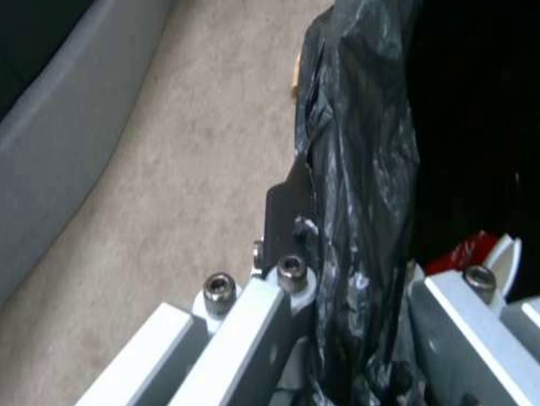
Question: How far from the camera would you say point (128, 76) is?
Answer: Its depth is about 78.5 cm.

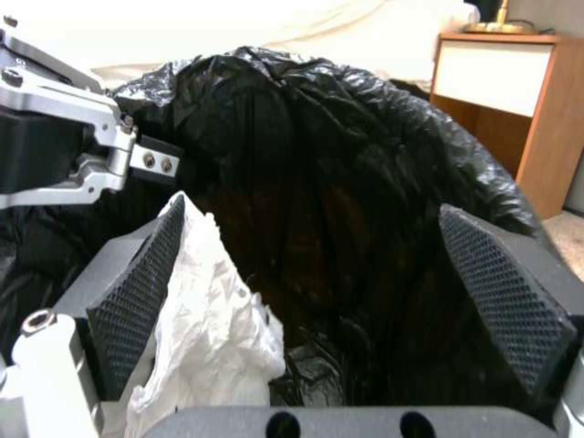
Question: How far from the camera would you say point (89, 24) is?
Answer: Its depth is about 55.0 cm.

